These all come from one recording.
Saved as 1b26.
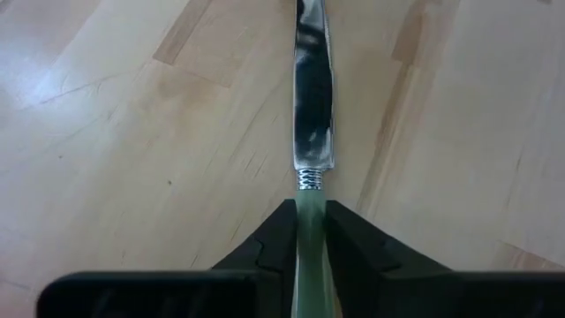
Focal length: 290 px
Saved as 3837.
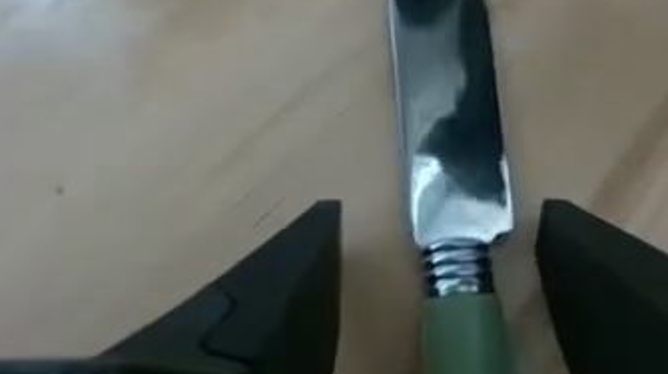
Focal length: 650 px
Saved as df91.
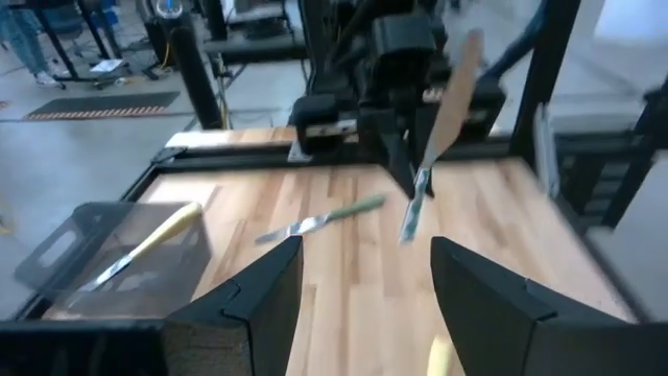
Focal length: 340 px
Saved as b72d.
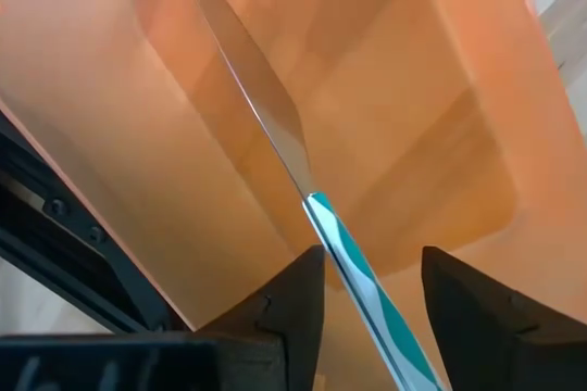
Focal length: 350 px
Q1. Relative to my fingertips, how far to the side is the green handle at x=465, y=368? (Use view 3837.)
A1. Right: 0.1 centimeters

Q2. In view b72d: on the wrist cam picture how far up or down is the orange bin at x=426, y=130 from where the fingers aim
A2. Up: 3.2 centimeters

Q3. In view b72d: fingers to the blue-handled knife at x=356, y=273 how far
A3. 0.7 centimeters

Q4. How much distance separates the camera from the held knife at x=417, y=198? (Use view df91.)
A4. 26.5 centimeters

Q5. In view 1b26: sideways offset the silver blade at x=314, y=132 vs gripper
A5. Right: 0.2 centimeters

